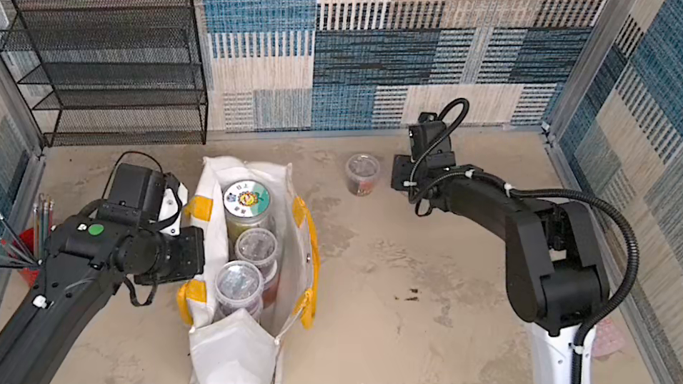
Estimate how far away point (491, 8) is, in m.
1.042
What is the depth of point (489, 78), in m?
1.169
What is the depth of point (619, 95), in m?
1.043
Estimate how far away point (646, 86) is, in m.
0.964
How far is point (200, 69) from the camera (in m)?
1.093
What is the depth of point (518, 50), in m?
1.116
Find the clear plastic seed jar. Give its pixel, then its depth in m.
(363, 169), 1.111 m
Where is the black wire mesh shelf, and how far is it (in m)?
(93, 64), 1.122 m
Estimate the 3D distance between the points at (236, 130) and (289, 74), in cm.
19.6
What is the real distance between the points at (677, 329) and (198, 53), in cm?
97.8
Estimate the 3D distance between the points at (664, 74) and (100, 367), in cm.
107.4
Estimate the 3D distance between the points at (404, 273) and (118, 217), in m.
0.591
